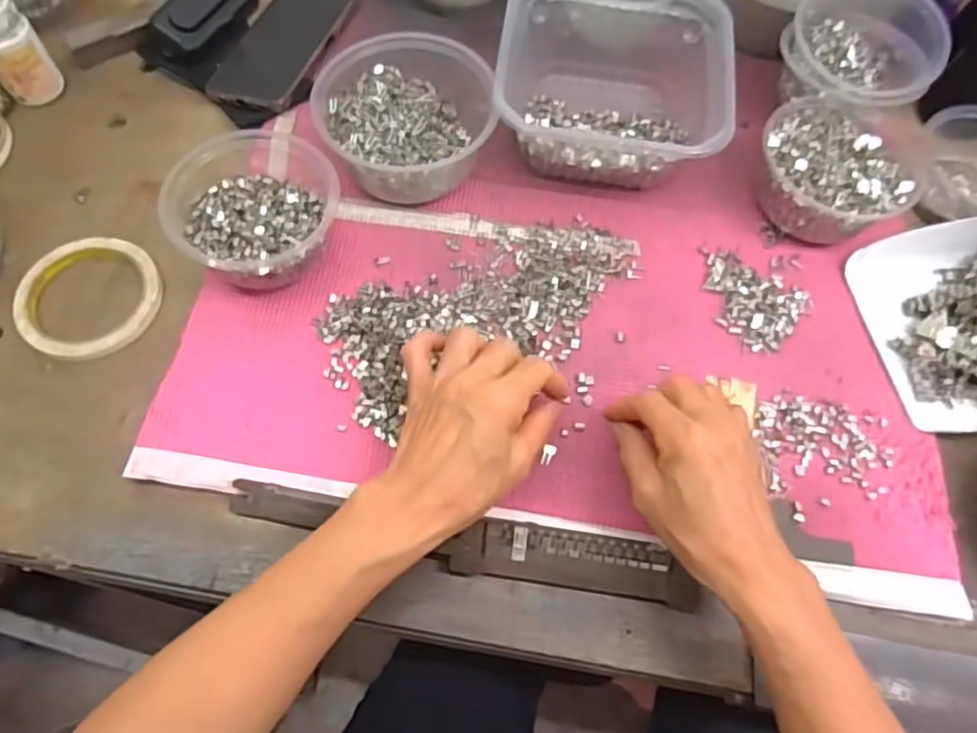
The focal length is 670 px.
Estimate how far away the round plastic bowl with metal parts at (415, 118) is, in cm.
52.2
